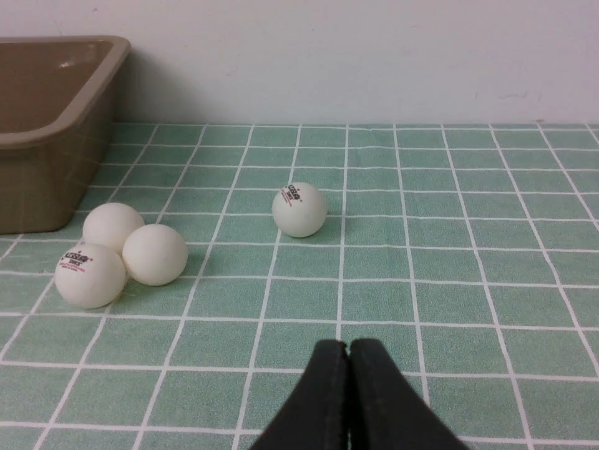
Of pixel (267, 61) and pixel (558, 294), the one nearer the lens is pixel (558, 294).
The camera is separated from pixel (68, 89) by 0.561m.
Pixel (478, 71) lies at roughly 0.554m from the camera.
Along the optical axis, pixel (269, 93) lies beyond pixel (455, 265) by 0.194m.
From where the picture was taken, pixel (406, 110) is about 0.581m away.
